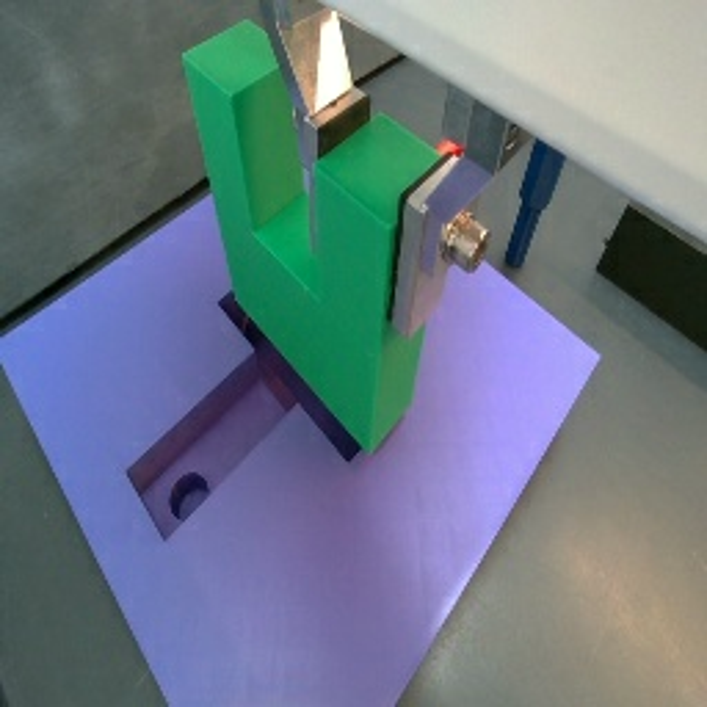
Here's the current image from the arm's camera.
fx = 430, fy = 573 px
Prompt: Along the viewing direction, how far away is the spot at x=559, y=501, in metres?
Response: 0.250 metres

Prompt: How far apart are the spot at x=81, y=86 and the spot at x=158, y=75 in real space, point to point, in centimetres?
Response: 5.6 centimetres

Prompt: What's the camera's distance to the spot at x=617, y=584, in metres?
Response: 0.229 metres

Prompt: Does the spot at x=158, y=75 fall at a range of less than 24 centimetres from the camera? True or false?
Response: false

